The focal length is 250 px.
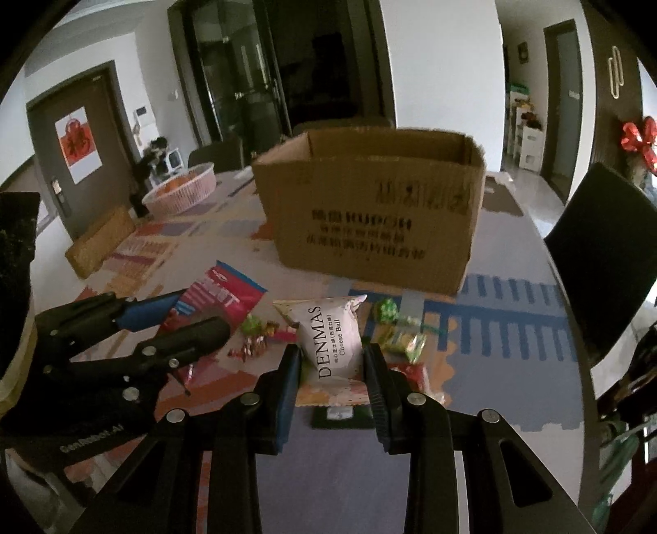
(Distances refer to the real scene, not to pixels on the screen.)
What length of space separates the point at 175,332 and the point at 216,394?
0.151 m

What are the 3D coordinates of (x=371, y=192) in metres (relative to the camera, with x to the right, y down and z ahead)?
(0.036, -0.081, 0.215)

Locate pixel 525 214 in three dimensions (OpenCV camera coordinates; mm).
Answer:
(373, -131, 369)

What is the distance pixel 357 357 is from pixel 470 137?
294mm

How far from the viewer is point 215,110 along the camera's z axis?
1525mm

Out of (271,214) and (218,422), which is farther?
(271,214)

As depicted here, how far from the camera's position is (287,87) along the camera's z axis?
1.319 meters

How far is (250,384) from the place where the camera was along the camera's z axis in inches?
8.96

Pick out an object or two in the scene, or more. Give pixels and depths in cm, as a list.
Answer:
- white pack (329, 341): 11.4 cm

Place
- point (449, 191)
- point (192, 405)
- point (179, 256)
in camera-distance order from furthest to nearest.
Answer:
point (179, 256) > point (192, 405) > point (449, 191)

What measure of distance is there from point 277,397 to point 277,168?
0.723ft

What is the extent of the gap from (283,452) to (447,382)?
0.156 m

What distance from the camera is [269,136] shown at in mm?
1596

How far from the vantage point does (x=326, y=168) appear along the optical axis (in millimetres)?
213

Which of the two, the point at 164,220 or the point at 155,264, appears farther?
the point at 164,220

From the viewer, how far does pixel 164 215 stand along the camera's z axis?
608 millimetres

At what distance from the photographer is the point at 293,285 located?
0.321 metres

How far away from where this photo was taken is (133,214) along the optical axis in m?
0.776
